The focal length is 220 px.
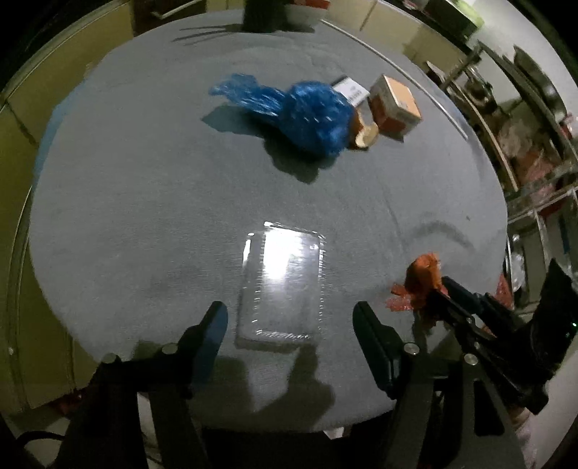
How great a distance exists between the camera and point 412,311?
0.188 metres

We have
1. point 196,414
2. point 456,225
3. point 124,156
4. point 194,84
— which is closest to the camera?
point 196,414

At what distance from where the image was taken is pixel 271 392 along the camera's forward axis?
0.144 metres

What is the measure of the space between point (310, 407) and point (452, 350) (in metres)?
0.182

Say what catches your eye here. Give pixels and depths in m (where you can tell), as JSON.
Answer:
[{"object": "grey table", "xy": [144, 201], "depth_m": 0.157}, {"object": "clear plastic container", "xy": [282, 284]}, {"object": "wrapper", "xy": [422, 277], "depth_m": 0.179}]

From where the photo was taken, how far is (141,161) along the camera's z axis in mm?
164

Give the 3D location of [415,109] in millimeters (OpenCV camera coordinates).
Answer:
(167, -183, 215)

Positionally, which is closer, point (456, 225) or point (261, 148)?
point (261, 148)

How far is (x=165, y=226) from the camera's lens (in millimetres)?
157

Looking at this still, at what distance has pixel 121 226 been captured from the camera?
0.483ft

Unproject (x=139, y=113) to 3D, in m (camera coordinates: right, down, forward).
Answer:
(-0.170, -0.154, 0.176)

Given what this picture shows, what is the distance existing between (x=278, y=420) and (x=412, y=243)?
211 millimetres

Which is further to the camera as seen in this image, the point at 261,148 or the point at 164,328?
the point at 261,148

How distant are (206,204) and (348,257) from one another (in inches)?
5.01

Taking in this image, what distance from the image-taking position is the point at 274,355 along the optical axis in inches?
5.98

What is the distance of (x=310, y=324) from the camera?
16.4 cm

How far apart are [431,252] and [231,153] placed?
0.233 metres

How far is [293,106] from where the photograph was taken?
159 mm
